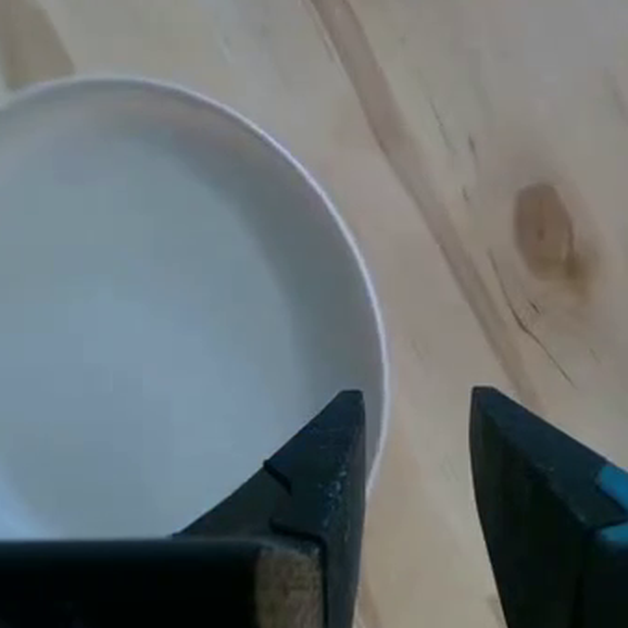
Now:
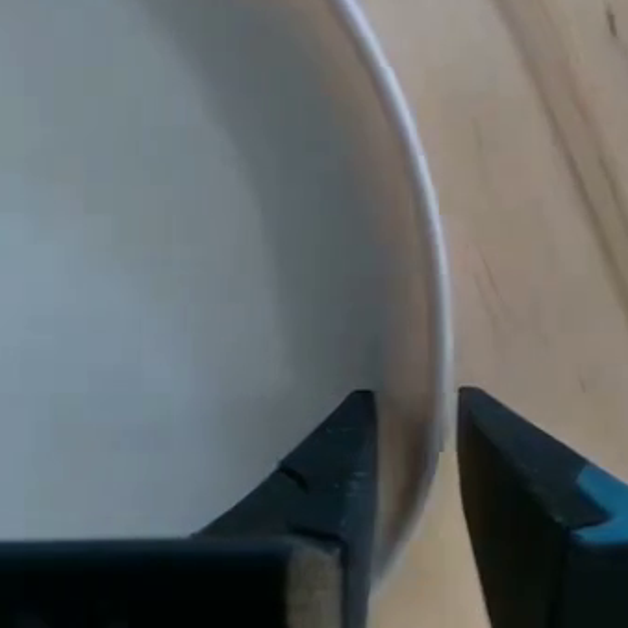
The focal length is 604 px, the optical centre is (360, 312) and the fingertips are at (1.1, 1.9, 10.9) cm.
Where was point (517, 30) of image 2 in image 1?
[418, 199]
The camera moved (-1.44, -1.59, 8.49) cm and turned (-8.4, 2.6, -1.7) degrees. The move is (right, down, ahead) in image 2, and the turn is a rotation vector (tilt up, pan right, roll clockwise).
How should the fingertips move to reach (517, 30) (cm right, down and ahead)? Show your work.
Match in image 1: (418, 199)
Lens distortion: small
Corrected for the turn = (418, 199) rotated by (8.4, -2.6, 1.7) degrees = (397, 106)
Disparity in x = 397 - 517 = -120 px
Pixels from centre = 397 - 360 = 37 px
Depth = (focal length · move right - pixels from centre · move ahead) / disparity = (604 · (-1.44) - 37 · 8.49) / (-120) = (-869.76 - 314.13) / (-120) = -1183.89 / (-120) = 9.9 cm
Right of the camera = (x - centre x) · depth / focal length = (517 - 360) · 9.9 / 604 = 2.6 cm
Down from the camera = (y - centre y) · depth / focal length = (30 - 312) · 9.9 / 604 = -4.6 cm
From the fingertips = (right, down, depth) - fingertips = (2.6, -4.6, 9.9) - (1.1, 1.9, 10.9) = (1.5, -6.5, -1.0) cm
Would closing now pinch that exact spot? no
